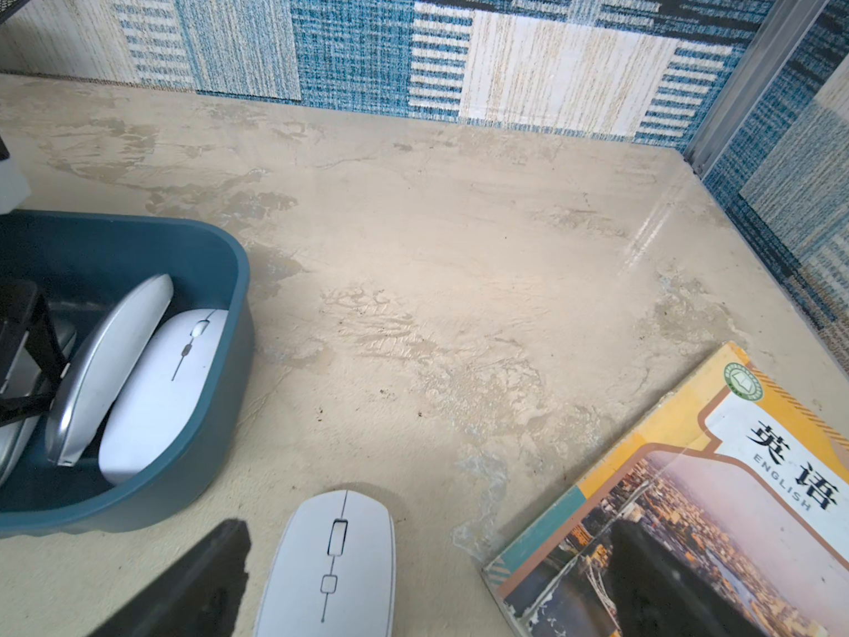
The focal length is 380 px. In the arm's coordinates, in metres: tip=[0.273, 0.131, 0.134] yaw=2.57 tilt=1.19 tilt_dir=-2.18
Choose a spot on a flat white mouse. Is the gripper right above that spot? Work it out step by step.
Flat white mouse: at (328, 578)
Where the gripper would land: (406, 613)
Gap right in the image ~ -0.037 m
Gap up in the image ~ 0.008 m
Image right, in the arm's axes = (cos(yaw), sin(yaw)) = (cos(2.57), sin(2.57)) = (-0.841, 0.541)
Image up, in the arm's axes = (-sin(yaw), cos(yaw)) = (-0.541, -0.841)
Move = gap right * image right + gap up * image up = -0.037 * (-0.841, 0.541) + 0.008 * (-0.541, -0.841) = (0.027, -0.027) m
New position = tip + move = (0.273, 0.131) + (0.027, -0.027) = (0.300, 0.104) m
Length of the move = sqrt(0.027**2 + (-0.027)**2) = 0.038 m
Lined up (within 0.02 m)? 0.038 >= 0.02, so no
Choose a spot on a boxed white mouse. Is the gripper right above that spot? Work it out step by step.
Boxed white mouse: at (161, 393)
Where the gripper would land: (406, 613)
Gap right in the image ~ -0.141 m
Gap up in the image ~ 0.085 m
Image right, in the arm's axes = (cos(yaw), sin(yaw)) = (cos(2.57), sin(2.57)) = (-0.841, 0.541)
Image up, in the arm's axes = (-sin(yaw), cos(yaw)) = (-0.541, -0.841)
Move = gap right * image right + gap up * image up = -0.141 * (-0.841, 0.541) + 0.085 * (-0.541, -0.841) = (0.073, -0.148) m
New position = tip + move = (0.273, 0.131) + (0.073, -0.148) = (0.346, -0.017) m
Length of the move = sqrt(0.073**2 + (-0.148)**2) = 0.165 m
Lined up (within 0.02 m)? 0.165 >= 0.02, so no
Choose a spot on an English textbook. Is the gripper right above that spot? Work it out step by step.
English textbook: at (767, 520)
Where the gripper would land: (406, 613)
Gap right in the image ~ 0.210 m
Gap up in the image ~ 0.045 m
Image right, in the arm's axes = (cos(yaw), sin(yaw)) = (cos(2.57), sin(2.57)) = (-0.841, 0.541)
Image up, in the arm's axes = (-sin(yaw), cos(yaw)) = (-0.541, -0.841)
Move = gap right * image right + gap up * image up = 0.210 * (-0.841, 0.541) + 0.045 * (-0.541, -0.841) = (-0.201, 0.076) m
New position = tip + move = (0.273, 0.131) + (-0.201, 0.076) = (0.072, 0.207) m
Length of the move = sqrt((-0.201)**2 + 0.076**2) = 0.215 m
Lined up (within 0.02 m)? 0.215 >= 0.02, so no
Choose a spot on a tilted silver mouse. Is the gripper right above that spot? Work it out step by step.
Tilted silver mouse: at (103, 370)
Where the gripper would land: (406, 613)
Gap right in the image ~ -0.167 m
Gap up in the image ~ 0.089 m
Image right, in the arm's axes = (cos(yaw), sin(yaw)) = (cos(2.57), sin(2.57)) = (-0.841, 0.541)
Image up, in the arm's axes = (-sin(yaw), cos(yaw)) = (-0.541, -0.841)
Move = gap right * image right + gap up * image up = -0.167 * (-0.841, 0.541) + 0.089 * (-0.541, -0.841) = (0.092, -0.165) m
New position = tip + move = (0.273, 0.131) + (0.092, -0.165) = (0.365, -0.034) m
Length of the move = sqrt(0.092**2 + (-0.165)**2) = 0.189 m
Lined up (within 0.02 m)? 0.189 >= 0.02, so no
